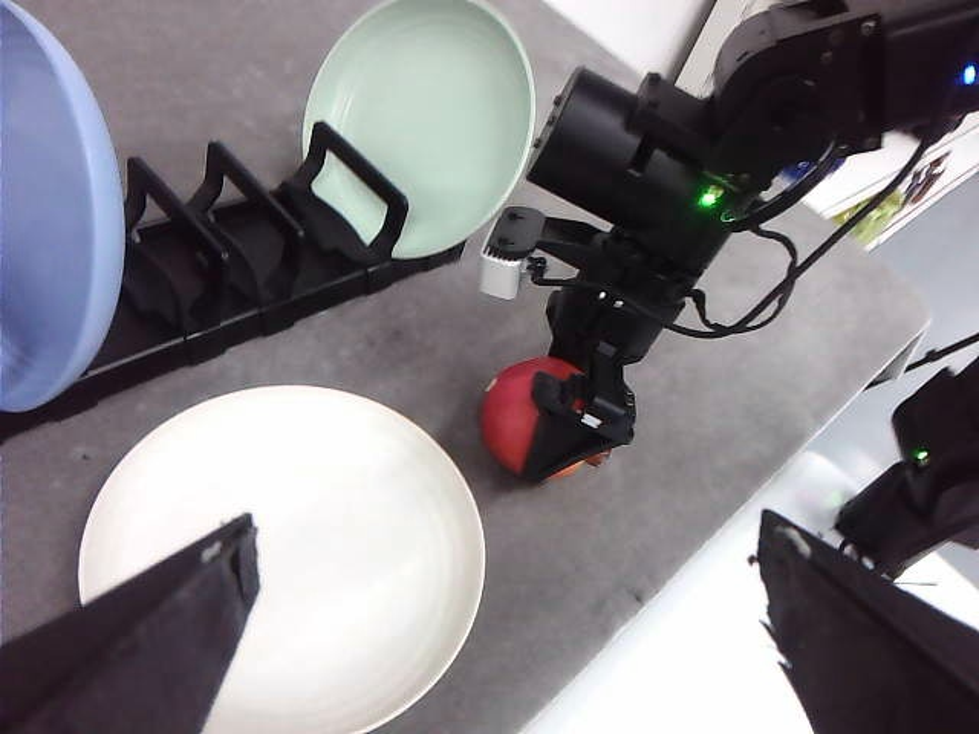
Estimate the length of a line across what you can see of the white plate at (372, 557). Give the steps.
Physical size ≈ 20.2 cm
Edges: (167, 424), (422, 694)
Apparent size = sqrt((422 - 167)^2 + (694 - 424)^2) = 371 px
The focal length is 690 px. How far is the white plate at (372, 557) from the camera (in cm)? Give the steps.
Depth = focal length * physical size / apparent size = 690 * 20.2 / 371 = 37.6 cm
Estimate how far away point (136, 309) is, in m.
0.45
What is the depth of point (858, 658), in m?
0.09
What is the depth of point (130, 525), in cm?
36.0
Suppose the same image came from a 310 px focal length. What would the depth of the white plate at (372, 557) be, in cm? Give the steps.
Depth = focal length * physical size / apparent size = 310 * 20.2 / 371 = 16.9 cm
